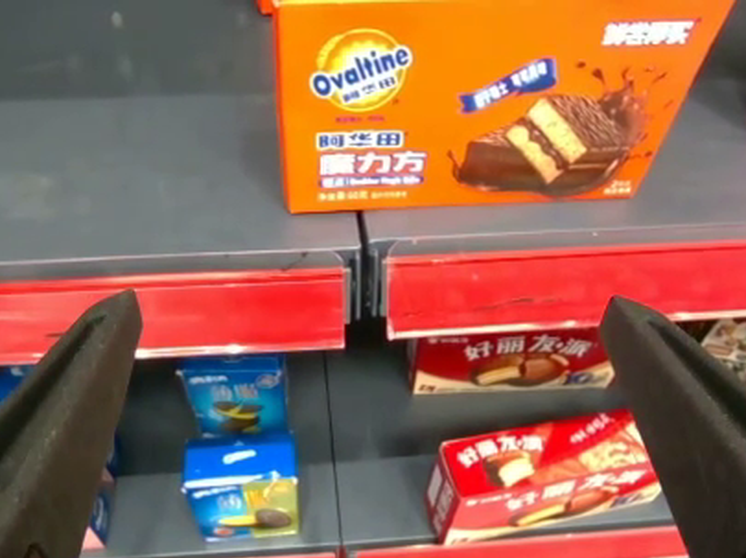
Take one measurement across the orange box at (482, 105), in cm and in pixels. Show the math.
Actual span ≈ 17.4 cm
Opposite edges: (280, 105), (678, 105)
Span in the image = 678 - 280 = 398 px
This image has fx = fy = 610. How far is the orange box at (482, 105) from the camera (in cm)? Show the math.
Depth = focal length × actual span / span in the image = 610 × 17.4 / 398 = 26.7 cm
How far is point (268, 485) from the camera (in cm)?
48.4
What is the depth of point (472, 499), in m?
0.497
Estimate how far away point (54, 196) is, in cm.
30.8
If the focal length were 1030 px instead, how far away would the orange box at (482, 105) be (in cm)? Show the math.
Depth = focal length × actual span / span in the image = 1030 × 17.4 / 398 = 45.0 cm
